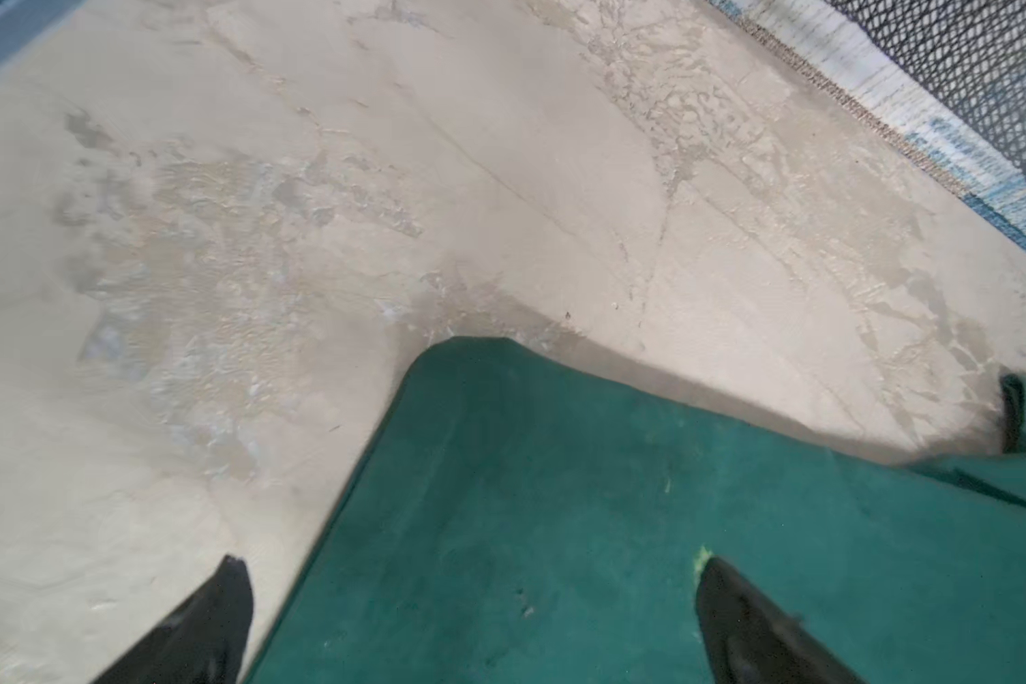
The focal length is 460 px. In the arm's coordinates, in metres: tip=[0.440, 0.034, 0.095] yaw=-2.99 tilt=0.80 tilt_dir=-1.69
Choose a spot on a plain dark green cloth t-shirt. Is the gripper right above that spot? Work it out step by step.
Plain dark green cloth t-shirt: pixel (553, 560)
Going straight down, the gripper lands at: (413, 534)
Offset right in the picture: about 0.054 m
Offset up in the picture: about -0.010 m
Picture right, in the arm's axes = (cos(yaw), sin(yaw)) = (cos(-2.99), sin(-2.99)) = (-0.989, -0.151)
Picture up, in the arm's axes = (-sin(yaw), cos(yaw)) = (0.151, -0.989)
Move = offset right * picture right + offset up * picture up = 0.054 * (-0.989, -0.151) + (-0.010) * (0.151, -0.989) = (-0.055, 0.002) m
Target = tip + move = (0.440, 0.034) + (-0.055, 0.002) = (0.385, 0.036) m
Distance to move = sqrt((-0.055)^2 + 0.002^2) = 0.055 m
Lined up (within 0.02 m)? 0.055 >= 0.02, so no
